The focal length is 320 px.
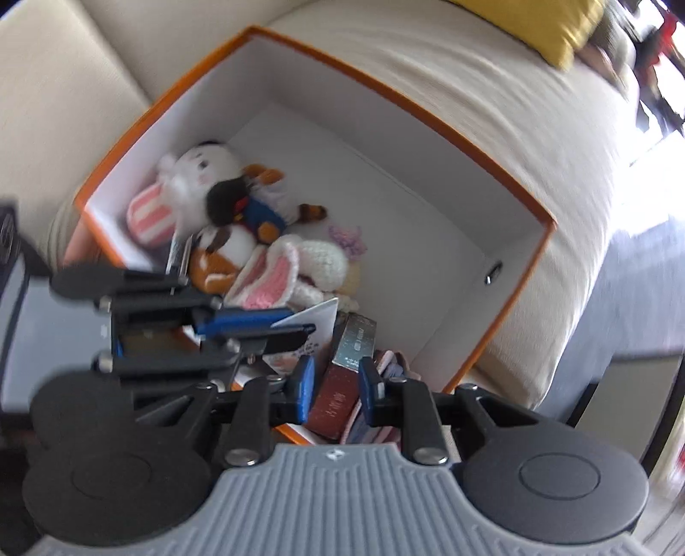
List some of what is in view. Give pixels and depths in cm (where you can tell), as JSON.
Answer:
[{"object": "thin white printed card", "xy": [317, 316]}, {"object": "pink pouch", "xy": [385, 363]}, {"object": "orange-rimmed white box", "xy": [400, 143], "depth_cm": 23.7}, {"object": "sofa", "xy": [493, 98], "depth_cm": 33.0}]

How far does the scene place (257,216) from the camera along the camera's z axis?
248 mm

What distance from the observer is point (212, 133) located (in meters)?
0.275

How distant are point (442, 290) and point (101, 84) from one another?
51.4 centimetres

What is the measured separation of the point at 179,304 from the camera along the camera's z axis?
6.02 inches

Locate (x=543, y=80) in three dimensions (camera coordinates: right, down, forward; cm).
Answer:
(32.9, -33.2, 34.8)

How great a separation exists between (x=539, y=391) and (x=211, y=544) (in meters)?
0.375

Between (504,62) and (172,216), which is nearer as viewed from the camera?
(172,216)

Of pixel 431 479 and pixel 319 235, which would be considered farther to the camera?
pixel 319 235

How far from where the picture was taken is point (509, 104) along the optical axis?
33.0 centimetres

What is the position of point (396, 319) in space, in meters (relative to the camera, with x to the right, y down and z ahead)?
(0.052, 0.028, 0.282)

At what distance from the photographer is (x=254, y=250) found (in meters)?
0.244

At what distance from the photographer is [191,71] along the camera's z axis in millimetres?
197

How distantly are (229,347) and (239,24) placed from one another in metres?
0.518

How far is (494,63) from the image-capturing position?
346mm

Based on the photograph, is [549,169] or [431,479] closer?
[431,479]

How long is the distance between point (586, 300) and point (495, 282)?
225 mm

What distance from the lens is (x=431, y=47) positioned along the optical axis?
34.8cm
